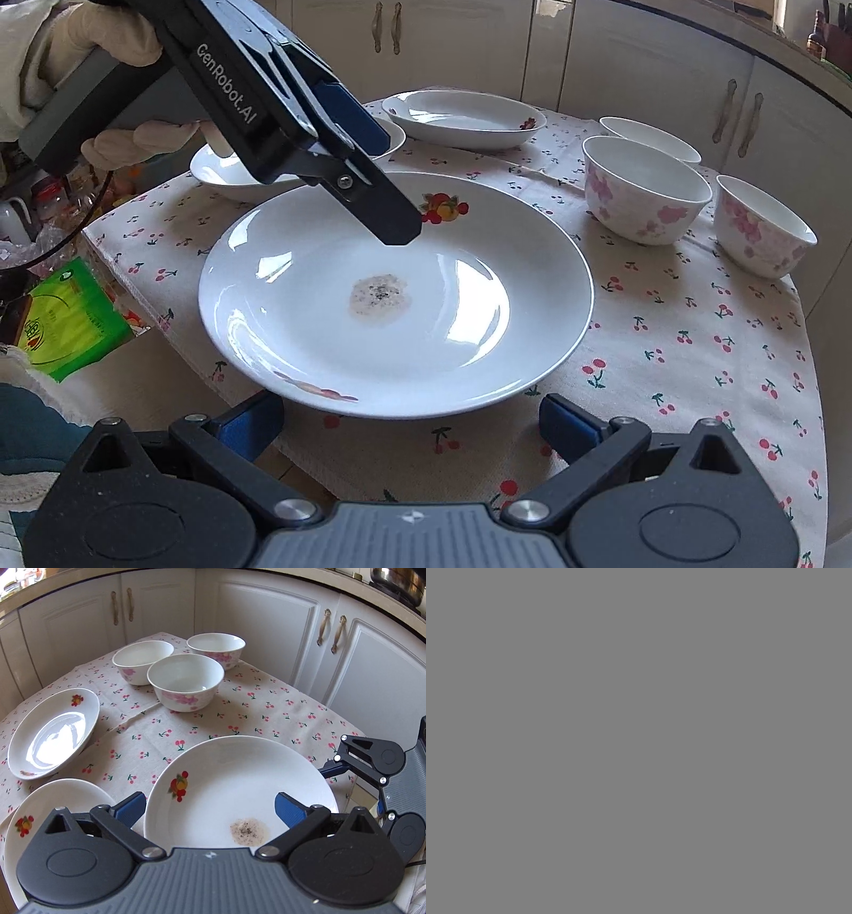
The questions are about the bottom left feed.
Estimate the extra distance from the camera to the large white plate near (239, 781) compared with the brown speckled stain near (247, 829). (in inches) Roughly 1.3in.
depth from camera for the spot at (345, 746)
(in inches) Around 7.4in.
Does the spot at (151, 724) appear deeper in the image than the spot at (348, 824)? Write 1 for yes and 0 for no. 1
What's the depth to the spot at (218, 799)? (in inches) About 7.7in.
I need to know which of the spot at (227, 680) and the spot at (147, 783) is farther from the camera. That's the spot at (227, 680).
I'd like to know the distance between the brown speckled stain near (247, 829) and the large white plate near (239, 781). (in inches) roughly 2.1in
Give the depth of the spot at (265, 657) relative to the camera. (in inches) Approximately 28.7in.
